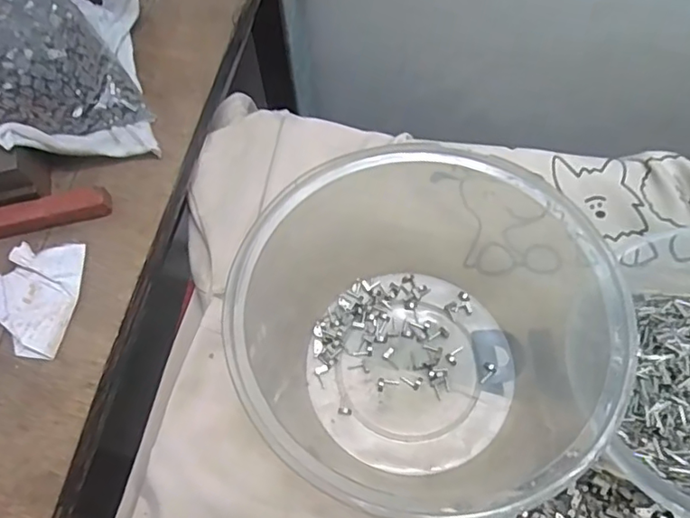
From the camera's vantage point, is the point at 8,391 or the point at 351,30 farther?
the point at 351,30

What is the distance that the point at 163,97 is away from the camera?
30.0 centimetres

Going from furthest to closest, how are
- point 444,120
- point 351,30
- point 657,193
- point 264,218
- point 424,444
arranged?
point 444,120 → point 351,30 → point 657,193 → point 424,444 → point 264,218

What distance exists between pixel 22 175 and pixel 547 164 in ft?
0.880

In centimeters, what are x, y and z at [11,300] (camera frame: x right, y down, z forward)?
(-15.0, 1.9, 25.1)

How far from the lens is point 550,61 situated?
0.472 meters

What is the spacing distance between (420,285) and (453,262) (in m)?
0.022

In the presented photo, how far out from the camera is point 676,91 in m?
0.448

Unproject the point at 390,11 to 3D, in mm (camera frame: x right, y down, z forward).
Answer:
(37, -203, 474)

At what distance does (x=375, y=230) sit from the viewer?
29.3cm

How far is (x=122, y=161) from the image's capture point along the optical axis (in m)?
0.286

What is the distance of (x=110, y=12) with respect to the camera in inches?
12.22

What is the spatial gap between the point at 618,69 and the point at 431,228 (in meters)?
0.257

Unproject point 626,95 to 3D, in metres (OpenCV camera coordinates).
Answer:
(0.222, -0.129, 0.465)

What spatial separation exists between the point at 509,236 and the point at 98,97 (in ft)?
0.721

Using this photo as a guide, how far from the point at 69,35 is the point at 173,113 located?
59 mm

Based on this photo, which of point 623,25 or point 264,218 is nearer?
point 264,218

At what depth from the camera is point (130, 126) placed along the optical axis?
0.291 m

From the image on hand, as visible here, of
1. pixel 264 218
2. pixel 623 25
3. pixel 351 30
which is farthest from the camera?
pixel 351 30

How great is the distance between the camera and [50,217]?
0.272 meters

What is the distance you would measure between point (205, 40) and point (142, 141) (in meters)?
0.074

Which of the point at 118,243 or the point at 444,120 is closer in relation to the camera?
the point at 118,243

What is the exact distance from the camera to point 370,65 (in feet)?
1.665
